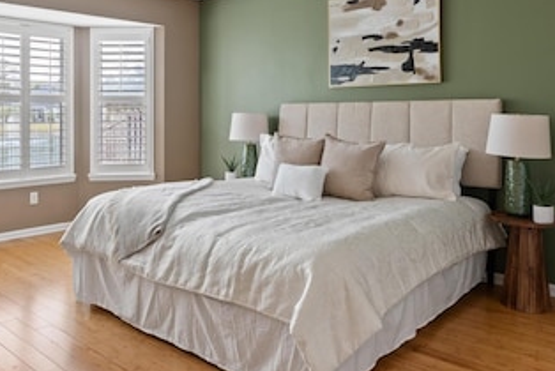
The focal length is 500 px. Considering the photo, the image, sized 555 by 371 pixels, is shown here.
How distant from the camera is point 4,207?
5065 mm

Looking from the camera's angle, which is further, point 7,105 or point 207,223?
point 7,105

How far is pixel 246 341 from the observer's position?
2.46 metres

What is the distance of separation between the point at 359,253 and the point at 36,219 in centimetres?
415

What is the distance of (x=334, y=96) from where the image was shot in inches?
183

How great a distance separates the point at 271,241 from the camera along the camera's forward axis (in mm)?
2461

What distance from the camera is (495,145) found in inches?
129

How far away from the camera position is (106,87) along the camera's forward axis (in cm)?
555

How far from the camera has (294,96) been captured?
499 centimetres

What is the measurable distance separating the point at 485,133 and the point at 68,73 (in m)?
4.27

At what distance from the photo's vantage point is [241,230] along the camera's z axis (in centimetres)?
264

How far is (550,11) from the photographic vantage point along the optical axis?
3.41 m

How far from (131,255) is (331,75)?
2.58 meters

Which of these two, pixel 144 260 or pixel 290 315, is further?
pixel 144 260

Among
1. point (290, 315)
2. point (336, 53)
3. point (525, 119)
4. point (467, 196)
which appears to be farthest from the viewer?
point (336, 53)

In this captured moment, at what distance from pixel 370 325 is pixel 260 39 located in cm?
369

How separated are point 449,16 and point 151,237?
2.82m

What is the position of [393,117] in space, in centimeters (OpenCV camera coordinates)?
(96, -58, 415)

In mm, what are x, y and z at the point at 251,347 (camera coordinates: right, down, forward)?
(-120, 739, 2440)

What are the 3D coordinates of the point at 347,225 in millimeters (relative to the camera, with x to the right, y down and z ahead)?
(368, 197, 2697)

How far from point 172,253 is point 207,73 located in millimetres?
3553

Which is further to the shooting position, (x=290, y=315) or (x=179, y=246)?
(x=179, y=246)

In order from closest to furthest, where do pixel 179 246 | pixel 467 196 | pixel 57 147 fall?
pixel 179 246 < pixel 467 196 < pixel 57 147
